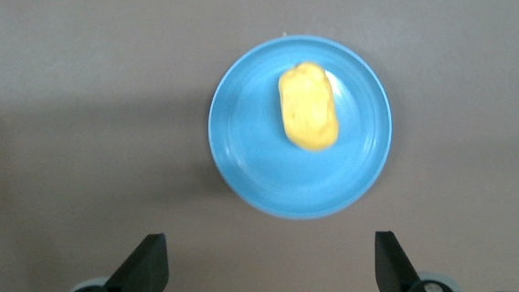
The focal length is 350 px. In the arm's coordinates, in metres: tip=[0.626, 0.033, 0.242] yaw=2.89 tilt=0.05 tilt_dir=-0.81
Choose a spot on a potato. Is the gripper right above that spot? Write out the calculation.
Potato: at (309, 106)
Going straight down, the gripper lands at: (291, 144)
Gap right in the image ≈ 0.019 m
Gap up in the image ≈ 0.045 m
Image right, in the arm's axes = (cos(yaw), sin(yaw)) = (cos(2.89), sin(2.89)) = (-0.969, 0.249)
Image up, in the arm's axes = (-sin(yaw), cos(yaw)) = (-0.249, -0.969)
Move = gap right × image right + gap up × image up = 0.019 × (-0.969, 0.249) + 0.045 × (-0.249, -0.969) = (-0.030, -0.039) m
Target = tip + move = (0.626, 0.033) + (-0.030, -0.039) = (0.596, -0.006) m
Distance to move = √((-0.030)² + (-0.039)²) = 0.049 m
Lined up (within 0.02 m)? 0.049 ≥ 0.02, so no
